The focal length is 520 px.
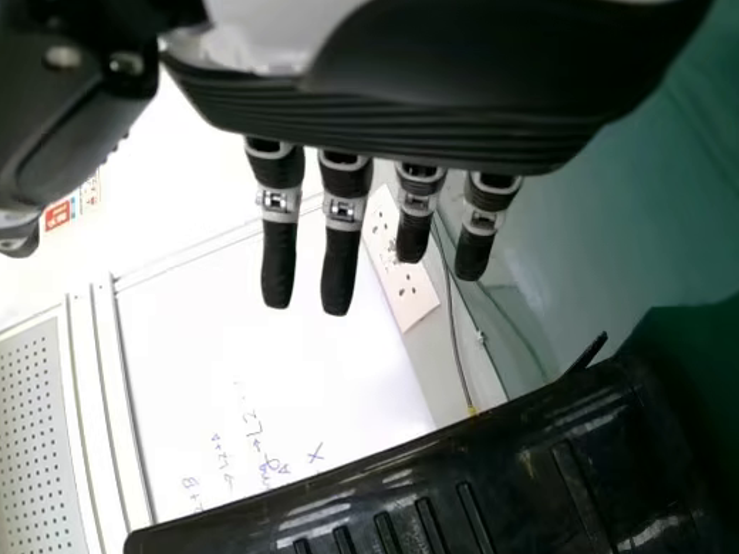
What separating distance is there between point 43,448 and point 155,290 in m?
0.36

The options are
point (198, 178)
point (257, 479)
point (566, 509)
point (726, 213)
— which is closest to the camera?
point (726, 213)

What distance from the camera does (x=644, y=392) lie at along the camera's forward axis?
212 mm

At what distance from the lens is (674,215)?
0.18m

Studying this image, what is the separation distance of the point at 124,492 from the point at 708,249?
86.3 centimetres

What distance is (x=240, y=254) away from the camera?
36.62 inches

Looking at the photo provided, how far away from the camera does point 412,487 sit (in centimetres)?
21.4

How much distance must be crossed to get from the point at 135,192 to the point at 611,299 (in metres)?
1.00

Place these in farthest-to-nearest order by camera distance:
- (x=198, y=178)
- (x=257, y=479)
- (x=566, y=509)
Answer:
(x=198, y=178)
(x=257, y=479)
(x=566, y=509)

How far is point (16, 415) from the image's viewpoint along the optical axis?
2.694ft

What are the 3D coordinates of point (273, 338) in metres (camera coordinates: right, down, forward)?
(-0.159, 0.103, 0.854)

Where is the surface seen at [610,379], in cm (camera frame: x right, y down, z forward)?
(11.0, 4.8, 22.1)

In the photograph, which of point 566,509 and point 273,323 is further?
point 273,323

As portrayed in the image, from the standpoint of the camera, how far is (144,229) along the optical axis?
976mm

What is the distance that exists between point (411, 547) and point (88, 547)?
768mm

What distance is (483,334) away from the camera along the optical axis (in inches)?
30.56

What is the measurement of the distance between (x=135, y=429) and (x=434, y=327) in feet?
1.73

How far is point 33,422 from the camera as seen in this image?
811 millimetres

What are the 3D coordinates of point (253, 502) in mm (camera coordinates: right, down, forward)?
(-53, 102, 220)

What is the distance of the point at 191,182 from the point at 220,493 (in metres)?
0.61

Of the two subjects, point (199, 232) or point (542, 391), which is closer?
point (542, 391)

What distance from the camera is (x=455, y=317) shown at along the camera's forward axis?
2.661 feet
